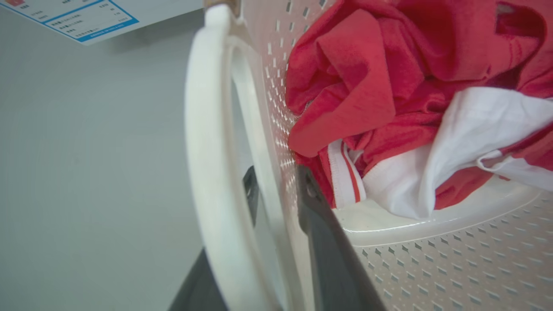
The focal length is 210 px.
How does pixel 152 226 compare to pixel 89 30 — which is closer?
pixel 89 30

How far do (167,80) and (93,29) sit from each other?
81 mm

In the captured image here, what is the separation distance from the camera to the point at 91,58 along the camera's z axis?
0.247 metres

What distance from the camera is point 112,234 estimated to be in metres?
0.263

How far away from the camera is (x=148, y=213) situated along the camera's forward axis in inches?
10.19

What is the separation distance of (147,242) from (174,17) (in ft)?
0.904

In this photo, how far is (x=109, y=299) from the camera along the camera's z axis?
26.7 cm

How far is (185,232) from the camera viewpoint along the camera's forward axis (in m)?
0.255

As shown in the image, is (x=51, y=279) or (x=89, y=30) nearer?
(x=89, y=30)

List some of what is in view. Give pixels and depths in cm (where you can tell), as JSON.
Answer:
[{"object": "blue-bordered sheet", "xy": [81, 17], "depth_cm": 17.8}, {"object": "white handle", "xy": [207, 151]}]

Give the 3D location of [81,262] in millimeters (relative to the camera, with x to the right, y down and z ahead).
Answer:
(-265, 134, 269)

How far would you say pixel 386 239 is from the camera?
19.4 cm

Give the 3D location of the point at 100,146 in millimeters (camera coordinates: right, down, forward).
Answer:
(-224, -22, 257)

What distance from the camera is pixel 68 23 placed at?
18.0 centimetres

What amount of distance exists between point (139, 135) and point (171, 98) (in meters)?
0.061

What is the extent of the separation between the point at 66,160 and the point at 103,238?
11.4 centimetres

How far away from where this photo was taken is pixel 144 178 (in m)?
0.256
